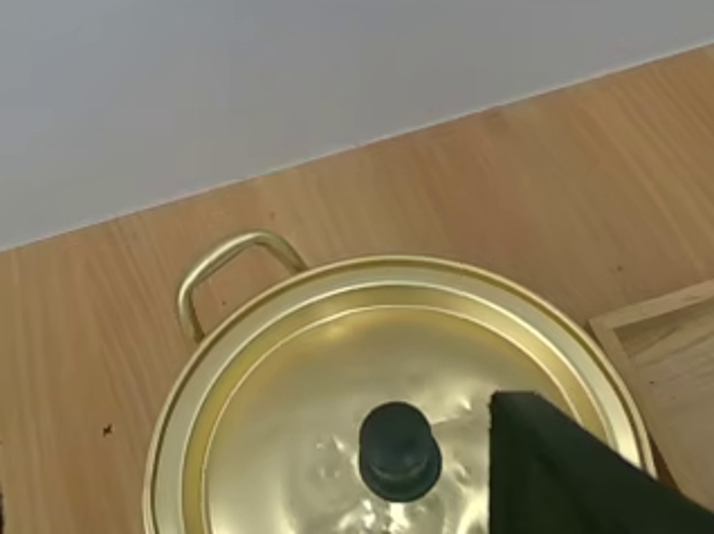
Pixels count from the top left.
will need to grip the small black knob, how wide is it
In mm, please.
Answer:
25mm
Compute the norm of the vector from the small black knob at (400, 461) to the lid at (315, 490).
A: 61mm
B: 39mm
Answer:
B
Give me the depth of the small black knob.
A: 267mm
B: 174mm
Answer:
A
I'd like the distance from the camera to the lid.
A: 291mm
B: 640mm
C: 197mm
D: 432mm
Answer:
A
